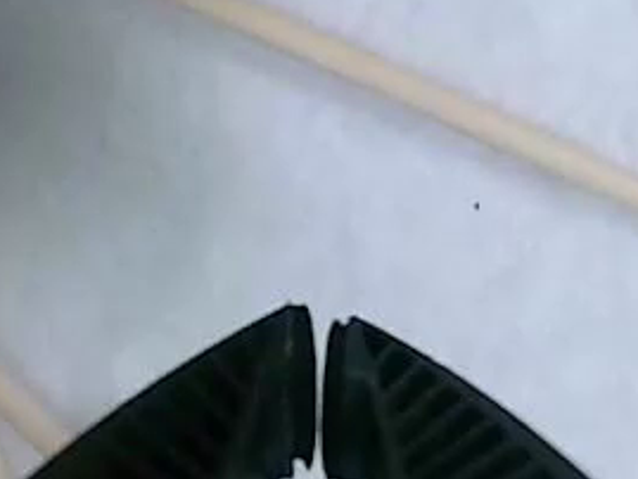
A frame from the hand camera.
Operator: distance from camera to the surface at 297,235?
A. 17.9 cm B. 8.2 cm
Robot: A
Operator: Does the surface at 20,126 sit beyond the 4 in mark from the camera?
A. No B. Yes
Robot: B
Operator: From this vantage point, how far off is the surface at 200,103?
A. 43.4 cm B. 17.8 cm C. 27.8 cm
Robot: B
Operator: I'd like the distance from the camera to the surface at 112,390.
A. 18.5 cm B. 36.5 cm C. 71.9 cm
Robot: A
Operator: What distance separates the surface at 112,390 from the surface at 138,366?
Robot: 0.6 cm
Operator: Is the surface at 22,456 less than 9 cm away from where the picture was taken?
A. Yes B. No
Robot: B
